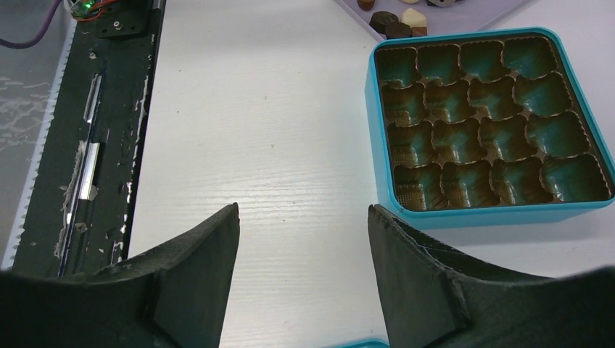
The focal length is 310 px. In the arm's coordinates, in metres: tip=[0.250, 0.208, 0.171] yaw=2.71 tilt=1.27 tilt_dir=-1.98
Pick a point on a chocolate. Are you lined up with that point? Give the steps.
Chocolate: at (398, 30)
Going straight down, the gripper lands at: (314, 255)
Gap right in the picture ≈ 0.102 m
Gap up in the picture ≈ 0.253 m
Picture right, in the arm's axes = (cos(yaw), sin(yaw)) = (cos(2.71), sin(2.71)) = (-0.908, 0.418)
Picture up, in the arm's axes = (-sin(yaw), cos(yaw)) = (-0.418, -0.908)
Move = gap right × picture right + gap up × picture up = 0.102 × (-0.908, 0.418) + 0.253 × (-0.418, -0.908) = (-0.198, -0.187) m
New position = tip + move = (0.250, 0.208) + (-0.198, -0.187) = (0.052, 0.021) m
Distance to move = √((-0.198)² + (-0.187)²) = 0.272 m
Lined up (within 0.02 m)? 0.272 ≥ 0.02, so no
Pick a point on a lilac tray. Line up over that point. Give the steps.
Lilac tray: at (466, 17)
Going straight down, the gripper lands at: (314, 255)
Gap right in the picture ≈ 0.194 m
Gap up in the picture ≈ 0.287 m
Picture right, in the arm's axes = (cos(yaw), sin(yaw)) = (cos(2.71), sin(2.71)) = (-0.908, 0.418)
Picture up, in the arm's axes = (-sin(yaw), cos(yaw)) = (-0.418, -0.908)
Move = gap right × picture right + gap up × picture up = 0.194 × (-0.908, 0.418) + 0.287 × (-0.418, -0.908) = (-0.296, -0.180) m
New position = tip + move = (0.250, 0.208) + (-0.296, -0.180) = (-0.046, 0.028) m
Distance to move = √((-0.296)² + (-0.180)²) = 0.346 m
Lined up already (within 0.02 m)? 0.346 ≥ 0.02, so no
